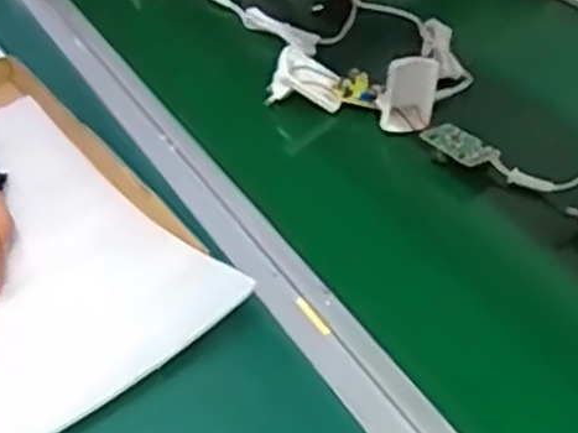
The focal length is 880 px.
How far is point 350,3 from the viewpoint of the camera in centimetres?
84.7

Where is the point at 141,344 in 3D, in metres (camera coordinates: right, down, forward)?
(-0.084, 0.072, 0.502)

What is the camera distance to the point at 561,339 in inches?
26.57

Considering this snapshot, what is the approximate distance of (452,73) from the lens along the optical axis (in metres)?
0.75

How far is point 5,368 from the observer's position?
510mm

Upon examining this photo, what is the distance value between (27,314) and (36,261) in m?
0.05

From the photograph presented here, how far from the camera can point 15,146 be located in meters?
0.68

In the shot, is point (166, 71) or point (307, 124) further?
point (166, 71)

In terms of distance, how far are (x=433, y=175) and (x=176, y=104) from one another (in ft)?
1.11

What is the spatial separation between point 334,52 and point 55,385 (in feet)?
1.43

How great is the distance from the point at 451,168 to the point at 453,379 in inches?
6.95

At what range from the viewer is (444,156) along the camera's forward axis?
2.167 feet

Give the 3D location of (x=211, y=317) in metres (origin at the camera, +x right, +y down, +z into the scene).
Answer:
(-0.045, 0.057, 0.505)

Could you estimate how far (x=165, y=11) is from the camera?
0.94 meters

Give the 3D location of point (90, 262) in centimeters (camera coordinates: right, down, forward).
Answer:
(-12.6, 2.9, 56.1)

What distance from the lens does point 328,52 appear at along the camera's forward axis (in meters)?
0.80

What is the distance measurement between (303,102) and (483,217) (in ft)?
0.58

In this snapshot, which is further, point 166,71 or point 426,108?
point 166,71

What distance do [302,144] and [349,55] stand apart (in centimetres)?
11.9

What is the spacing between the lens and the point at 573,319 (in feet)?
2.19
